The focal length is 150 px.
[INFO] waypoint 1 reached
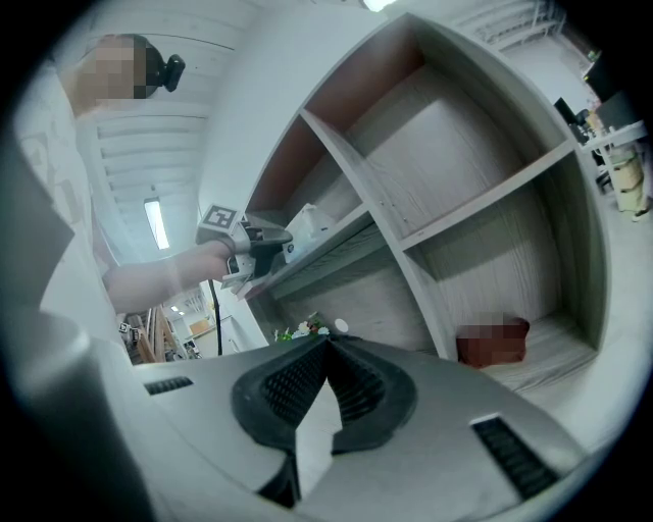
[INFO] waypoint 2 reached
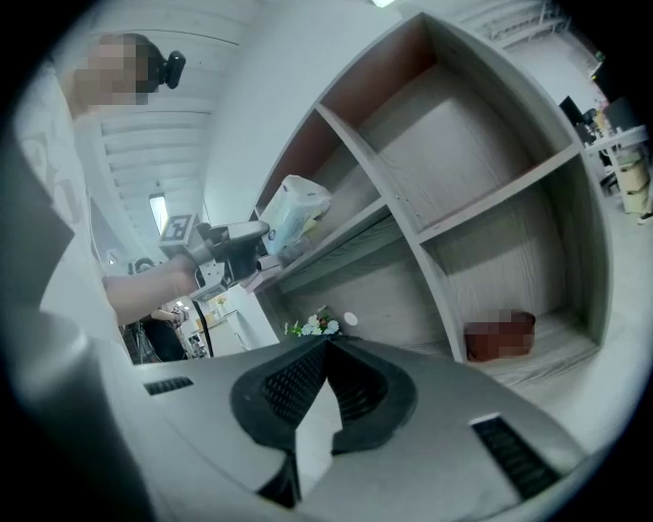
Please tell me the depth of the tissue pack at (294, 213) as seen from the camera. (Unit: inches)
9.4 in
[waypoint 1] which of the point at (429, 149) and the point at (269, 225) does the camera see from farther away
the point at (269, 225)
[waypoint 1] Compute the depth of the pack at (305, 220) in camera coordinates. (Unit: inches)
12.1 in
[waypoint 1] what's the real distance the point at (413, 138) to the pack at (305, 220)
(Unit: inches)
10.6 in
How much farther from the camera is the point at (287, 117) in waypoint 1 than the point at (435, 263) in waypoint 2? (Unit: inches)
7.0 in
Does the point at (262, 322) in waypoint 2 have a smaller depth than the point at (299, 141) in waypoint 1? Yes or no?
no
